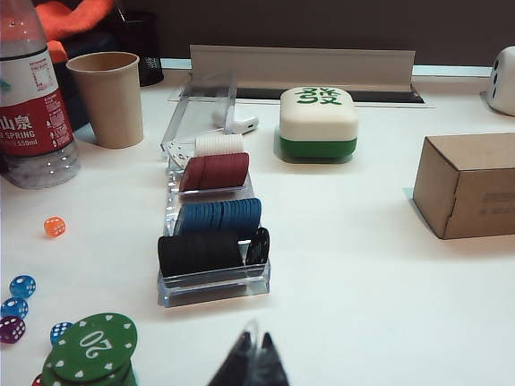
How long is the paper cup, as best you can tell? Answer in a sentence.
It's about 4.2 inches long.

How far does the camera sit from the paper cup? Answer in a sentence.
That's 17.1 inches.

nearer the camera? the chip rack or the white-and-green case
Tell me briefly.
Going with the chip rack.

